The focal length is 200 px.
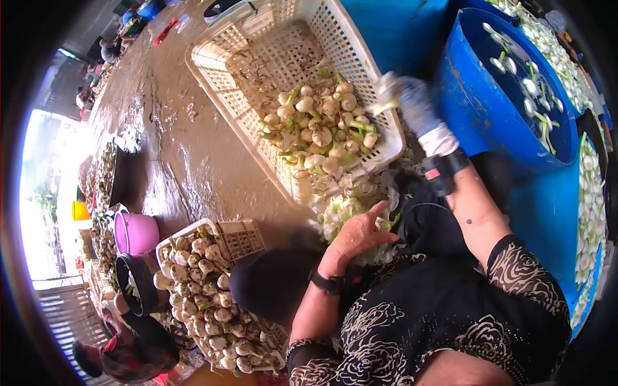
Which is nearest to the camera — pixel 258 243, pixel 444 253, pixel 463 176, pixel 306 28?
pixel 463 176

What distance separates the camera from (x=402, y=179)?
663 millimetres

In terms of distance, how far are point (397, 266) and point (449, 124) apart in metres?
0.477

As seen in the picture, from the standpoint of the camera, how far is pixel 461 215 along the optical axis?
28.7cm

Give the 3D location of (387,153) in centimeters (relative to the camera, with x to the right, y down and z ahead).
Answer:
(17.9, -11.6, 51.0)

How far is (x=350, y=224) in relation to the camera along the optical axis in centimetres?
34.5

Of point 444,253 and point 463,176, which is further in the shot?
point 444,253

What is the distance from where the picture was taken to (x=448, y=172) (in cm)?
27.1

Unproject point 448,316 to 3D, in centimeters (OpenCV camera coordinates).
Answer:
(16.1, 15.4, 17.8)

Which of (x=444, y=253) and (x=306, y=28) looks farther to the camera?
(x=306, y=28)

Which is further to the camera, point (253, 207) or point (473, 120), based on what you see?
point (253, 207)

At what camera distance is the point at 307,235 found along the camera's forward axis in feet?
2.237

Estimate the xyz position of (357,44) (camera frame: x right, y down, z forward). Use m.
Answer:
(0.078, -0.337, 0.337)

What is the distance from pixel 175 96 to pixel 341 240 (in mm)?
1297

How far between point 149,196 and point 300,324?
108.2cm

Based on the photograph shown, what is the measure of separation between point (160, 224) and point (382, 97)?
1.125m

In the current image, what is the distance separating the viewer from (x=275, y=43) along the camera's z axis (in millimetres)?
492

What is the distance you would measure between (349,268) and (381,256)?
359 millimetres

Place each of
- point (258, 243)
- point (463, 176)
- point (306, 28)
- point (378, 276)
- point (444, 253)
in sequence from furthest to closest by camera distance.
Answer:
point (258, 243)
point (306, 28)
point (378, 276)
point (444, 253)
point (463, 176)

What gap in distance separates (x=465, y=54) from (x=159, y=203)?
1366 mm

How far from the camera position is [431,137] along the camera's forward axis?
28.5cm

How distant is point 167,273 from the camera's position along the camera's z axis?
43.1 centimetres

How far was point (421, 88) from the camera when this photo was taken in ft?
0.847
